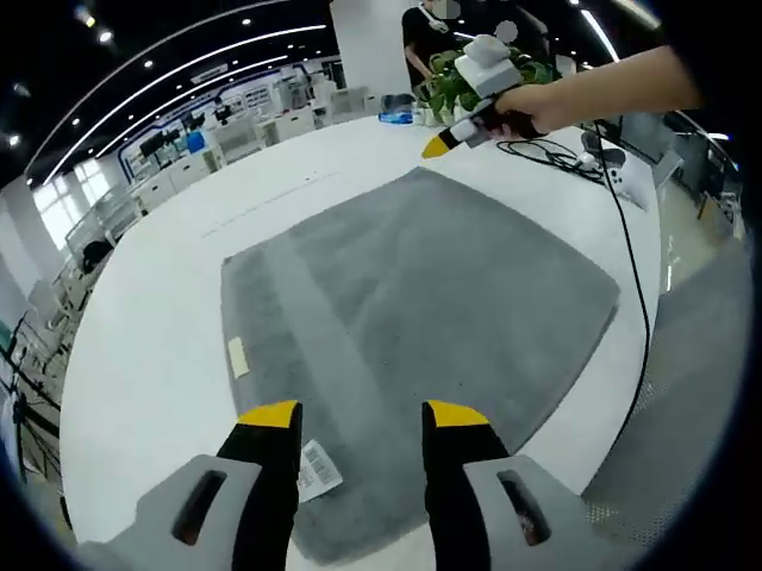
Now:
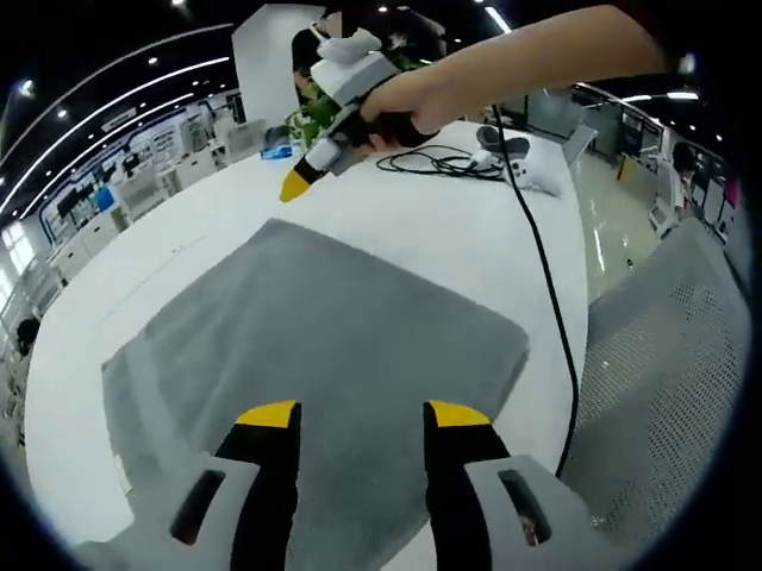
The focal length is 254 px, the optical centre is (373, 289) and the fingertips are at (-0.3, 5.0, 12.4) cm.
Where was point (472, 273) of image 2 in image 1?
[581, 242]
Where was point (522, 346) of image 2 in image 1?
[613, 300]
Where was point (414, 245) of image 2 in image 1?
[537, 212]
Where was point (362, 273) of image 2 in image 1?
[499, 219]
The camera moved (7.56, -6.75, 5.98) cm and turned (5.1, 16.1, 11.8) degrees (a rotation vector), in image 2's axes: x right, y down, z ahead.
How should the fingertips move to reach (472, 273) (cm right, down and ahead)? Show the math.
Same point in image 1: (581, 242)
Lens distortion: too large to triangulate
Depth: about 26.0 cm
Right of the camera: about 10.7 cm
Down from the camera: about -1.8 cm
From the fingertips = (right, down, depth) - fingertips = (10.7, -1.8, 26.0) - (-0.3, 5.0, 12.4) = (11.0, -6.8, 13.6) cm
Between the fingers? no
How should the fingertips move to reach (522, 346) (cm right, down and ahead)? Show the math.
Same point in image 1: (613, 300)
Lens distortion: too large to triangulate
Depth: about 18.4 cm
Right of the camera: about 12.6 cm
Down from the camera: about 4.8 cm
From the fingertips = (right, down, depth) - fingertips = (12.6, 4.8, 18.4) - (-0.3, 5.0, 12.4) = (12.9, -0.2, 6.0) cm
Between the fingers? no
